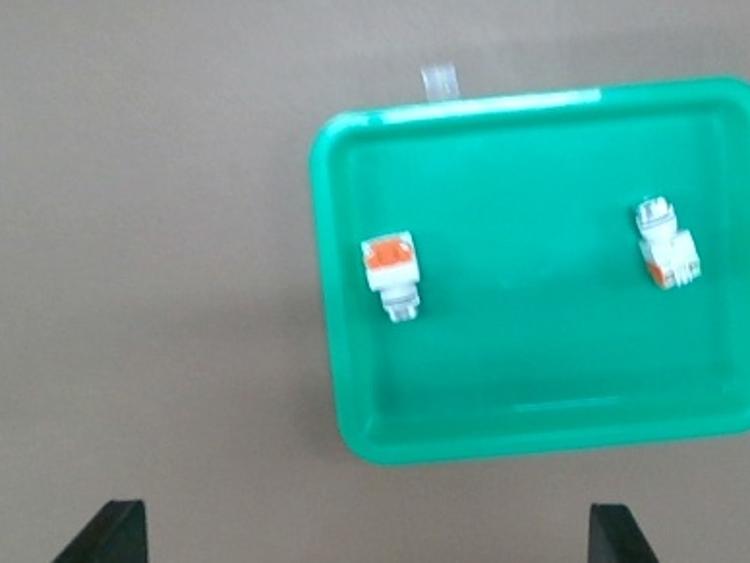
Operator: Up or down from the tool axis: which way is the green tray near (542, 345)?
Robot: down
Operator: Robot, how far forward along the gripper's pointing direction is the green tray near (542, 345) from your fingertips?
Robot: 41.6 cm
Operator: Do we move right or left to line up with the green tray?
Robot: right
